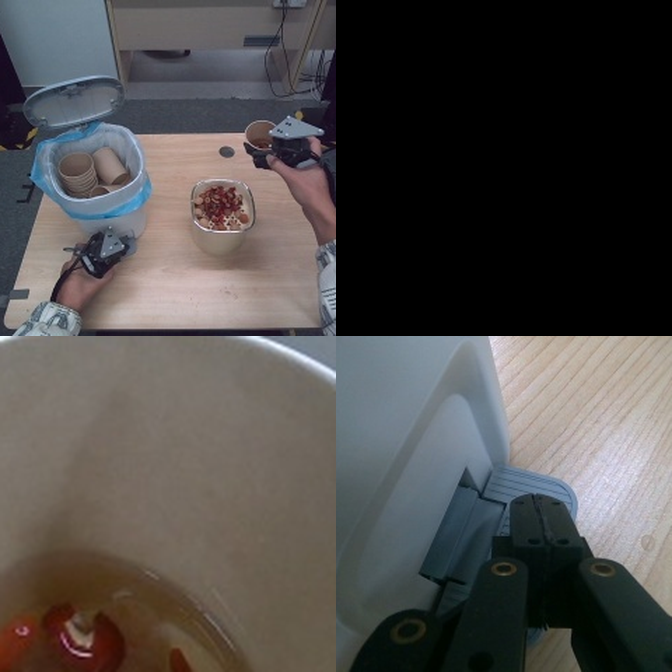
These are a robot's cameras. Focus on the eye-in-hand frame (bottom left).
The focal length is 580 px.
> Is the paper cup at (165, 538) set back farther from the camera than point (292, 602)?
yes
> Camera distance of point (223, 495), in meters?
about 0.121 m
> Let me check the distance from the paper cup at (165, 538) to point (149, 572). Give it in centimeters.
about 1.3 cm
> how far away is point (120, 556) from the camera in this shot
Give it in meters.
about 0.146 m
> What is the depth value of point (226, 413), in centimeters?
about 10.7 cm
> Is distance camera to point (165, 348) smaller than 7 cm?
no
